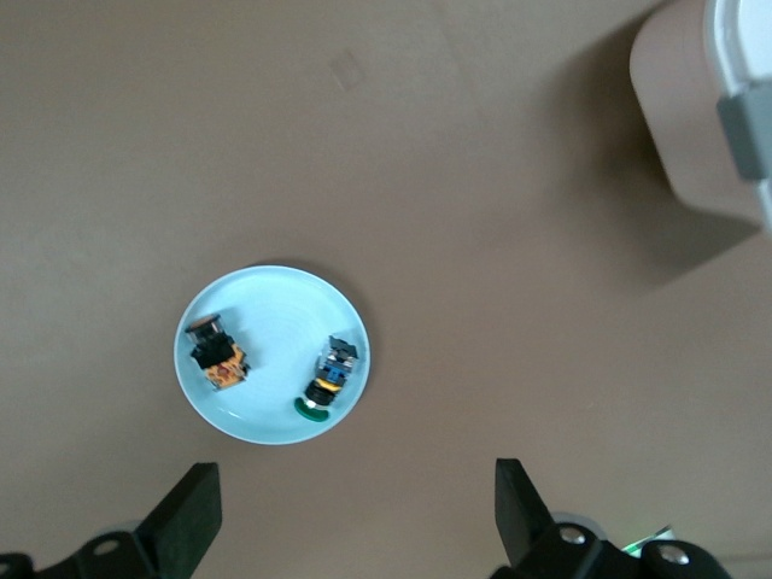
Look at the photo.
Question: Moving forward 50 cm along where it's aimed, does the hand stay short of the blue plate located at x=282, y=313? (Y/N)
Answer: N

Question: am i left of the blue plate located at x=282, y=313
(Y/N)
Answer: N

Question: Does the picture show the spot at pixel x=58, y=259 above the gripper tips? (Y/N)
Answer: Y

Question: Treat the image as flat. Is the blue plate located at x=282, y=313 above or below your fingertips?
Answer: above

